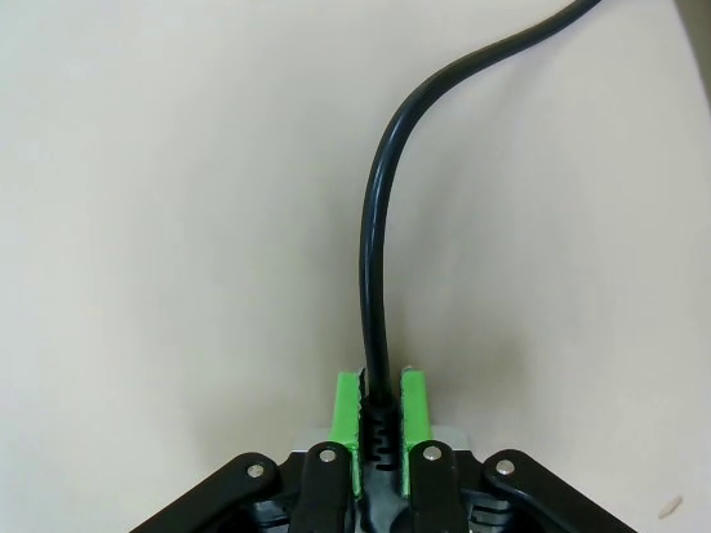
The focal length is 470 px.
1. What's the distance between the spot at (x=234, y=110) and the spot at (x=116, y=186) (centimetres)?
The distance is about 5.2 cm.
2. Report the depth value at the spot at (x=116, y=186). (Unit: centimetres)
About 15.5 cm.
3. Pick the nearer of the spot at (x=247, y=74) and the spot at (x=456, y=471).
The spot at (x=456, y=471) is closest.
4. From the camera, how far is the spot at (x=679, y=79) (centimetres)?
I'd say 15.3 cm.
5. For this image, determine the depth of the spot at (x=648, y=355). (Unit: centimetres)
Roughly 16.6 cm from the viewpoint.
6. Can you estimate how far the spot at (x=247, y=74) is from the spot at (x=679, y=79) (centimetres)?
Somewhere around 17.5 cm.
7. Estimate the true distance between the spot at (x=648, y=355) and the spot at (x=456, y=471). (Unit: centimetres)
The distance is about 12.0 cm.
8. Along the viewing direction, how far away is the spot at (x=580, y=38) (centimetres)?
Approximately 15.1 cm.
